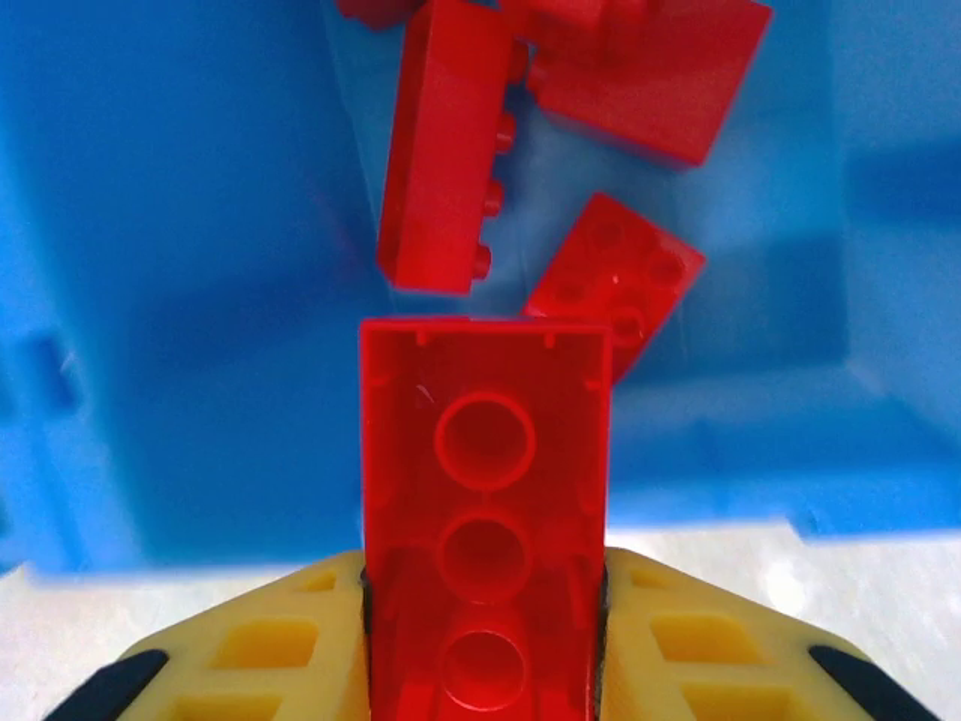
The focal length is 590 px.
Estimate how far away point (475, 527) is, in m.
0.075
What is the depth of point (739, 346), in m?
0.163
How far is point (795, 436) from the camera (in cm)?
13.4
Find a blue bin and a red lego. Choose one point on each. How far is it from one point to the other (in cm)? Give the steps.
Blue bin: at (195, 146), depth ≈ 10.2 cm
Red lego: at (488, 412), depth ≈ 7.4 cm
Difference in the image plane ≈ 6.7 cm
Depth difference = 10.2 - 7.4 = 2.8 cm
Distance = √(difference in the image plane² + depth difference²) = √(6.7² + 2.8²) = 7.3 cm
